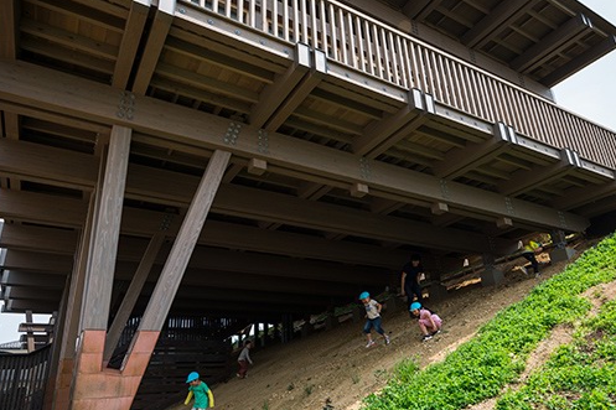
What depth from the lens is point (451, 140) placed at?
8.91 metres

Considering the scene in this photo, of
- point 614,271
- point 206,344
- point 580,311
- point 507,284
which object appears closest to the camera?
point 580,311

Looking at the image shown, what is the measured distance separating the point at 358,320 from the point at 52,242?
10.1 meters

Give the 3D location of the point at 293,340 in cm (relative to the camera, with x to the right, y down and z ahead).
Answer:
(-65, 608, 1968)

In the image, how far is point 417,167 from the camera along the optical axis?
32.5 feet

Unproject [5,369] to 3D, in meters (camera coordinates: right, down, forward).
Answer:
(-12.66, 6.93, 18.67)

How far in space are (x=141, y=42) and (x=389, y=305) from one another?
449 inches

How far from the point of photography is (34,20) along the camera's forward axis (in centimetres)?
561

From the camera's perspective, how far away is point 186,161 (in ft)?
28.0

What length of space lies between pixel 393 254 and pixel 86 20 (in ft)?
37.1

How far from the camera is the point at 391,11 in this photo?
42.5ft

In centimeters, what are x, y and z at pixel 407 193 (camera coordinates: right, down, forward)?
(211, -23, 930)

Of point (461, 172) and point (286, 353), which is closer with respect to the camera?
point (461, 172)

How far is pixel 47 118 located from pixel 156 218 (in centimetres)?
433

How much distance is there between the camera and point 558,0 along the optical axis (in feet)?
43.7

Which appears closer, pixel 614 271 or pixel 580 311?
pixel 580 311

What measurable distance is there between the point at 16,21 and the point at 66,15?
1.80ft

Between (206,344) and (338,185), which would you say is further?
(206,344)

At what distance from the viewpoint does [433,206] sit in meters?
9.87

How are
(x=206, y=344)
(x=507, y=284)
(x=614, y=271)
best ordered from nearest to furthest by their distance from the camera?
1. (x=614, y=271)
2. (x=507, y=284)
3. (x=206, y=344)

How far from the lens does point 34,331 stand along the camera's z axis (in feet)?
81.3

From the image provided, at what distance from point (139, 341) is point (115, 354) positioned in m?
13.7

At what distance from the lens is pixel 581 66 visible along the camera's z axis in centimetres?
1533
